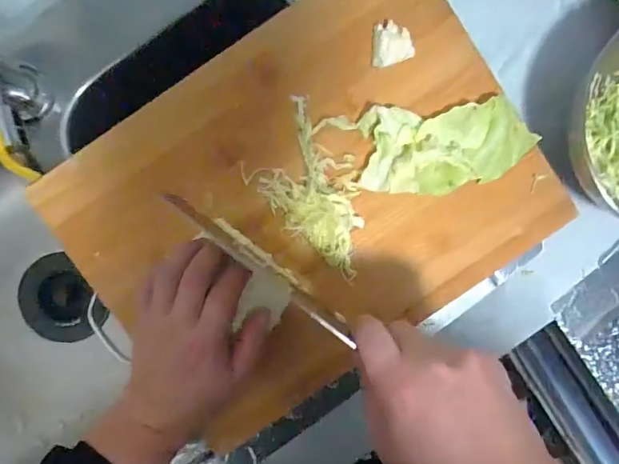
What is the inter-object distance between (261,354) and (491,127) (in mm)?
269

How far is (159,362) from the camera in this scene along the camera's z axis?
1.051 ft

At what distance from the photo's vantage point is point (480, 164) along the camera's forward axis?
1.233ft

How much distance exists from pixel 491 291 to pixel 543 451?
183 millimetres

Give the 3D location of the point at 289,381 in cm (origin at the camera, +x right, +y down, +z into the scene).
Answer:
(-1.8, 13.3, 40.1)

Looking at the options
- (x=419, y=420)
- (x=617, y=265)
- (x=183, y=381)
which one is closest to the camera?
(x=419, y=420)

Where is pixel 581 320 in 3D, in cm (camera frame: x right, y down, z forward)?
(25.6, 8.3, 42.5)

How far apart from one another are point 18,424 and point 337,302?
0.484 metres

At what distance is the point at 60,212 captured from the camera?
0.371 m

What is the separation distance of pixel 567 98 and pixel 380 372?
11.57 inches

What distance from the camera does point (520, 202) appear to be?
0.387 metres

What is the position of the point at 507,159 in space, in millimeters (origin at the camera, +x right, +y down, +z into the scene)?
(166, -61, 378)

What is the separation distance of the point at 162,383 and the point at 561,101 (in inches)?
15.53

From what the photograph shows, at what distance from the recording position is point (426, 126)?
1.215ft

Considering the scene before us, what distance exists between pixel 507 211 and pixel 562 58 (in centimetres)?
14.5

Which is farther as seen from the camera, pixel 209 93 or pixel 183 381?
pixel 209 93

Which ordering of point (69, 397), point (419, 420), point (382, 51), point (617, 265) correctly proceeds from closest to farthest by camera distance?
point (419, 420)
point (382, 51)
point (617, 265)
point (69, 397)

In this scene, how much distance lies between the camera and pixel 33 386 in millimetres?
595

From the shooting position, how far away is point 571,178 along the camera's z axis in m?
0.387

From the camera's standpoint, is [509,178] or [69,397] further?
[69,397]

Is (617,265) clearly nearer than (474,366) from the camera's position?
No

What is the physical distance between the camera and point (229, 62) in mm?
372

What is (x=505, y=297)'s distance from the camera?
0.421 m
